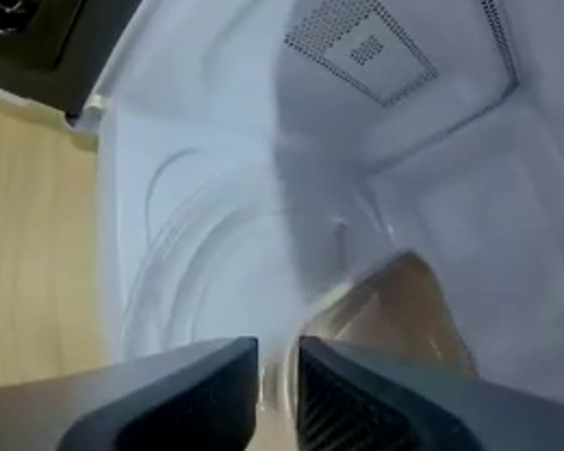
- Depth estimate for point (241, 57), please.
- Roughly 164 millimetres.
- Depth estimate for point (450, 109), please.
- Roughly 269 millimetres.
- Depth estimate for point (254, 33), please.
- Roughly 154 millimetres.
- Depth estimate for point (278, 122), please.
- Roughly 224 millimetres.
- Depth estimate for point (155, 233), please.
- Roughly 155 millimetres.
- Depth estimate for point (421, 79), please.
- Roughly 237 millimetres.
